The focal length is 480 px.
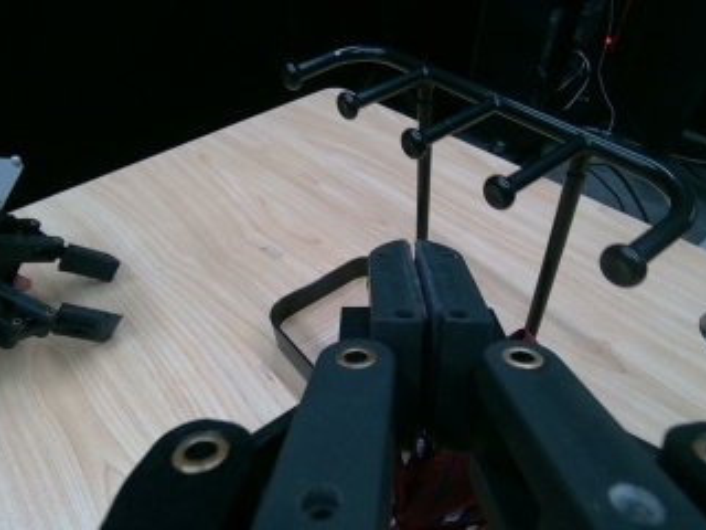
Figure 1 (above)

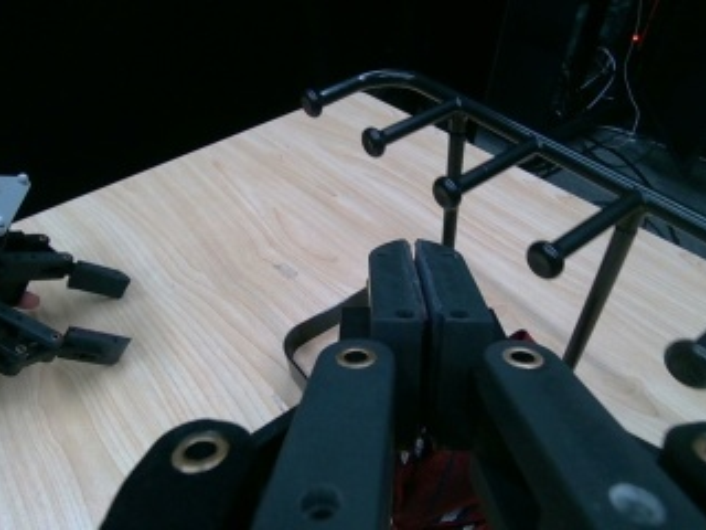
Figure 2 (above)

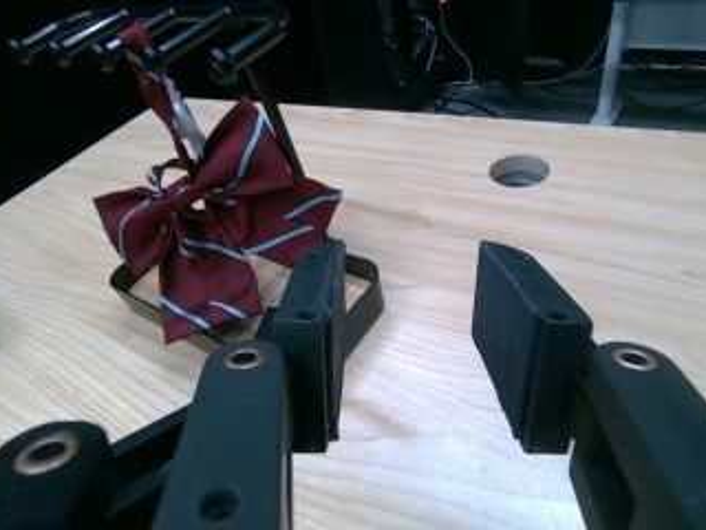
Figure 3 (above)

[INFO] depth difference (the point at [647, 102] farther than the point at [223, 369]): 1506 mm.
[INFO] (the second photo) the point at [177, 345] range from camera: 359 mm.
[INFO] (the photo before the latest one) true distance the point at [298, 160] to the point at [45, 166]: 649 mm.
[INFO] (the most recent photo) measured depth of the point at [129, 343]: 355 mm.
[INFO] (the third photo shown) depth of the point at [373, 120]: 525 mm.
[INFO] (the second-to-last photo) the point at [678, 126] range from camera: 1383 mm.
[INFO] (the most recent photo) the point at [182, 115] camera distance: 271 mm.
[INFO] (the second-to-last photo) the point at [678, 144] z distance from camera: 1374 mm.
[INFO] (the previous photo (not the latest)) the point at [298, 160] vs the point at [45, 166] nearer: The point at [298, 160].
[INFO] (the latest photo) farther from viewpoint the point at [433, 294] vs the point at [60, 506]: The point at [433, 294].
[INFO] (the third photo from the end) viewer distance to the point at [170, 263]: 421 mm.
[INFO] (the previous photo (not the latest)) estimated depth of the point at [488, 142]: 1637 mm.
